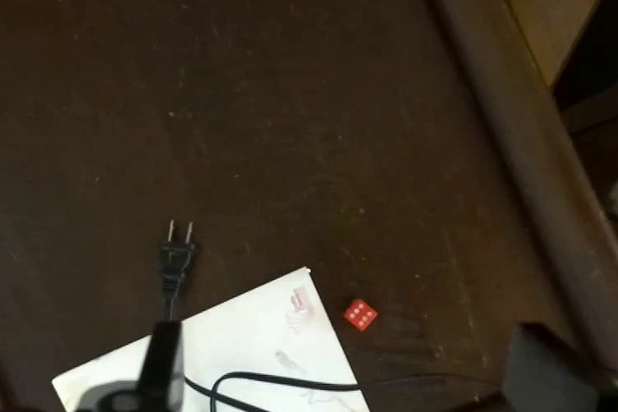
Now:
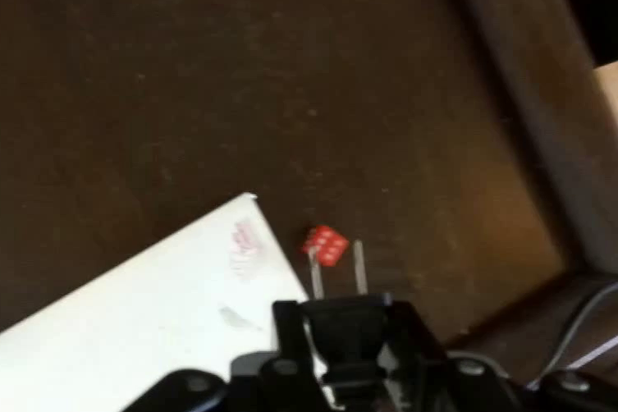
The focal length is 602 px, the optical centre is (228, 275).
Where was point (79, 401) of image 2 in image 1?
hidden
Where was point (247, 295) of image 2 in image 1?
[297, 344]
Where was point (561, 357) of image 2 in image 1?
out of view
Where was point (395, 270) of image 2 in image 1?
[419, 340]
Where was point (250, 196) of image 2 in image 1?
[307, 270]
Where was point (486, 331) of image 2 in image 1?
[491, 401]
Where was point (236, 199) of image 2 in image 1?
[296, 270]
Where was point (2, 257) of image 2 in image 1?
[129, 294]
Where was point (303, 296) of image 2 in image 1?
[340, 350]
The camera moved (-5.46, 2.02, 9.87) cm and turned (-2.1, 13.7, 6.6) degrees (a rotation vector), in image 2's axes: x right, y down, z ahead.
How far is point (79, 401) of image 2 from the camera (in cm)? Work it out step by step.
In image 1: hidden, so can't triangulate
Depth by eye ≈ 28.8 cm
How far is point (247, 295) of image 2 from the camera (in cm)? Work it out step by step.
In image 1: (297, 344)
Lens distortion: small
Without the rotation = (297, 344) rotated by (2.1, -13.7, -6.6) degrees = (159, 322)
Parallax in x = 159 − 247 = -88 px
Pixels from centre = 159 − 228 = -69 px
Depth = (focal length × move right − pixels from centre × move ahead) / parallax = (602 × (-5.46) − (-69) × 9.87) / (-88) = (-3286.92 − (-681.03)) / (-88) = -2605.89 / (-88) = 29.6 cm
